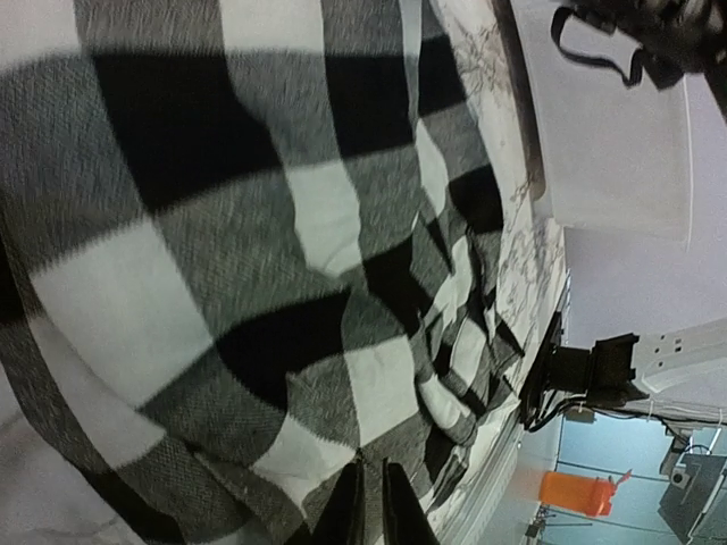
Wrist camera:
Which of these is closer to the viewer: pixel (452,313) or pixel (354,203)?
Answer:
pixel (354,203)
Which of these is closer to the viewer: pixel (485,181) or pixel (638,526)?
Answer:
pixel (485,181)
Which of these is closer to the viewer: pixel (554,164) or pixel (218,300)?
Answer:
pixel (218,300)
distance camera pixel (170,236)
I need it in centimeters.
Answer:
6.5
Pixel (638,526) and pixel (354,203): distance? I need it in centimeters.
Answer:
417.1
